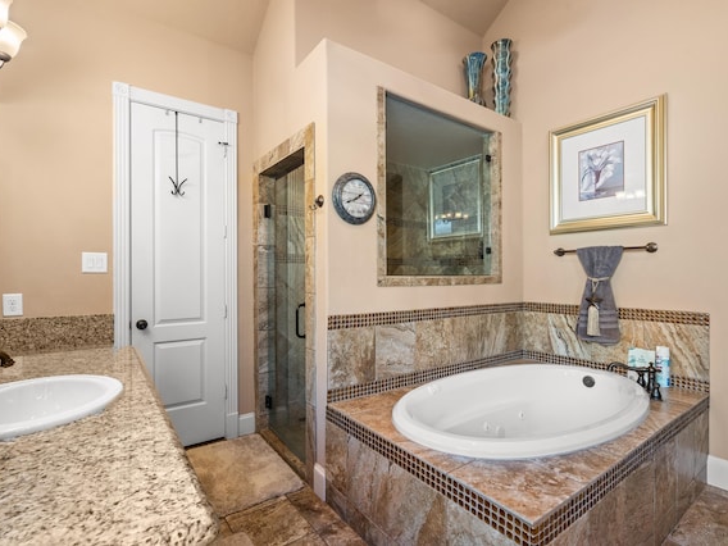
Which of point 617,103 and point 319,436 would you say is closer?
point 319,436

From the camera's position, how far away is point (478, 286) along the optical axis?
2.72 metres

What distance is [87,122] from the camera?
7.64ft

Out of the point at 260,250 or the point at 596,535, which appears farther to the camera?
the point at 260,250

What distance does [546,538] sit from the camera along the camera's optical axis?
3.49ft

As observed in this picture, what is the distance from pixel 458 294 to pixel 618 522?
57.8 inches

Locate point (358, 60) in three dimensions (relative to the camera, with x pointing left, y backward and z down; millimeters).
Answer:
(30, -2122, -1168)

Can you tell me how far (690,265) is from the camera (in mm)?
2166

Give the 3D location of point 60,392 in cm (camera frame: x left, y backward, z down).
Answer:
(101, -131, 40)

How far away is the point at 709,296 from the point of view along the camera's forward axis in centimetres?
210

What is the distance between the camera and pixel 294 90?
2.35m

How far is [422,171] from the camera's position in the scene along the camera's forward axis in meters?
2.53

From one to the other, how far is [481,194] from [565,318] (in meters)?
1.09

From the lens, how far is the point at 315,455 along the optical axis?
83.4 inches

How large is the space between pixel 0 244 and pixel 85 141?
72 cm

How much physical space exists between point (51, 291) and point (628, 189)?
11.6 feet

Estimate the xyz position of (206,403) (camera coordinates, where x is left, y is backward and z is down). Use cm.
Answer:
(111, -275, 92)

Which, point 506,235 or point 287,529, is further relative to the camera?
point 506,235

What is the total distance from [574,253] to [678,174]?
0.73 m

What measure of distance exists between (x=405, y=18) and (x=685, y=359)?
2885 millimetres

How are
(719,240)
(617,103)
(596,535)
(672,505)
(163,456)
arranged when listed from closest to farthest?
1. (163,456)
2. (596,535)
3. (672,505)
4. (719,240)
5. (617,103)

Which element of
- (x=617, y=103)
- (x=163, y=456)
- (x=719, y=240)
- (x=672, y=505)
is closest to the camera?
(x=163, y=456)

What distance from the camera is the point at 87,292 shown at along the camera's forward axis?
2348 mm
